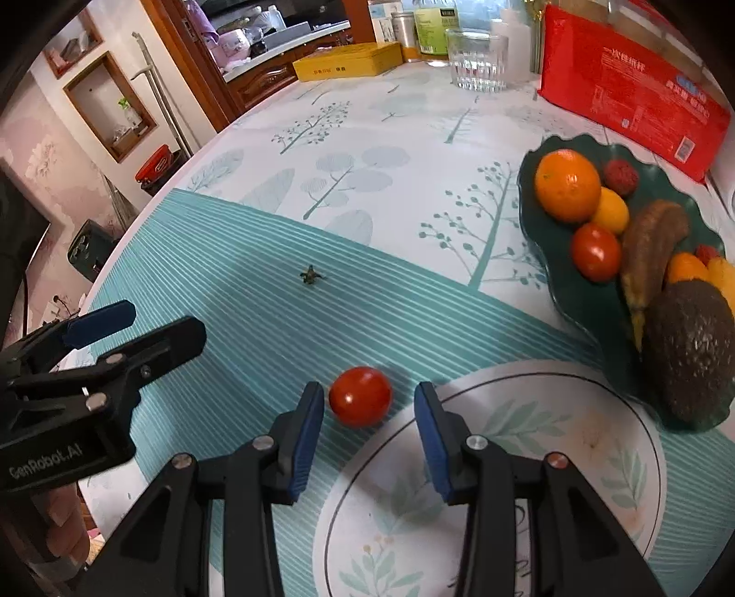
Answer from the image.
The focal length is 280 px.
1. Could the gripper sweep through the whole left half of the photo and hit the part of the dark green leaf-shaped plate located at x=592, y=305?
No.
2. To get the dark green leaf-shaped plate located at x=592, y=305 more centred, should the arm rotate the camera a bit left?
No.
